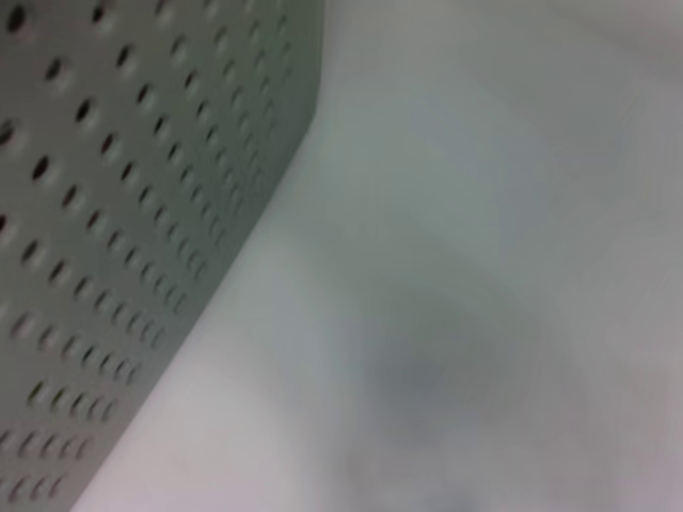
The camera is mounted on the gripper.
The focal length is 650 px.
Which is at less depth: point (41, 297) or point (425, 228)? Point (41, 297).
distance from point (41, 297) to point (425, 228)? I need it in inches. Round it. ~5 in.
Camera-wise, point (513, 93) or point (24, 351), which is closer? Point (24, 351).
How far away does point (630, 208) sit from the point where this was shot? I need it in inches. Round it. ~8 in.
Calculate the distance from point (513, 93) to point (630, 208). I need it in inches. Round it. ~2 in.
